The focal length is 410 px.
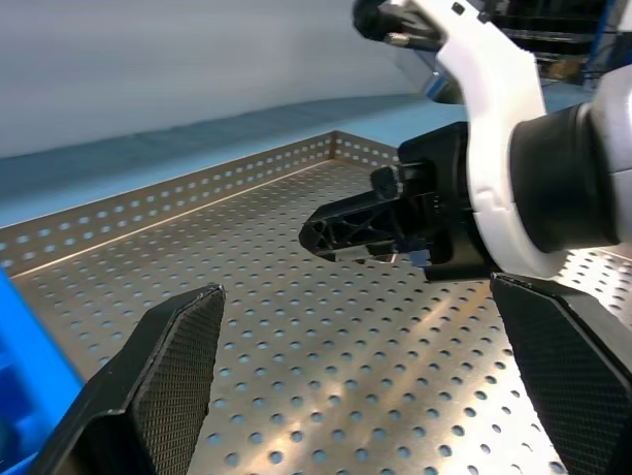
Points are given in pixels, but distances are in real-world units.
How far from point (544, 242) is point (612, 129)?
0.128 ft

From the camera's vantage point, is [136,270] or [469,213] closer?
[469,213]

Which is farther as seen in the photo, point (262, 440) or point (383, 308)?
point (383, 308)

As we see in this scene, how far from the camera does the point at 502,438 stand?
0.219 metres

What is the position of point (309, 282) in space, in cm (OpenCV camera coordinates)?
(-0.5, 3.6, 32.9)

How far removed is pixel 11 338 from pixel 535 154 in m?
0.225

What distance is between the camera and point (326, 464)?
0.202 m

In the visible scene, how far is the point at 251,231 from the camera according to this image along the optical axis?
39.1 centimetres

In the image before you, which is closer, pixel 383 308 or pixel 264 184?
pixel 383 308

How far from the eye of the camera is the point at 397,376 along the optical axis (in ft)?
0.822

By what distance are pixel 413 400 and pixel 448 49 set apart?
18.9 centimetres

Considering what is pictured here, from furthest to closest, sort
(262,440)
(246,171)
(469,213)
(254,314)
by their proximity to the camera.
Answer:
(246,171)
(254,314)
(262,440)
(469,213)

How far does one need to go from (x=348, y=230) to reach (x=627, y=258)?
33.9cm

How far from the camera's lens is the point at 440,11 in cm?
14.3

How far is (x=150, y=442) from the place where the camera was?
2.52 inches

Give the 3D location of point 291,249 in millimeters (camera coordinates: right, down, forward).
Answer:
(-22, 11, 368)

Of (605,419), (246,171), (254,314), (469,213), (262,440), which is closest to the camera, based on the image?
(605,419)

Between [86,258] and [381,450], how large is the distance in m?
0.281

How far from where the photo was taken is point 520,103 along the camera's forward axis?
0.458 feet

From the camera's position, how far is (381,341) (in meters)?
0.276

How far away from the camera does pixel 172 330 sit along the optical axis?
0.245 ft

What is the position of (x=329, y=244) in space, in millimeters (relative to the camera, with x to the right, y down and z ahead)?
(7, 4, 221)

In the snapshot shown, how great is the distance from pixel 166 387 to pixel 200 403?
1.9 cm
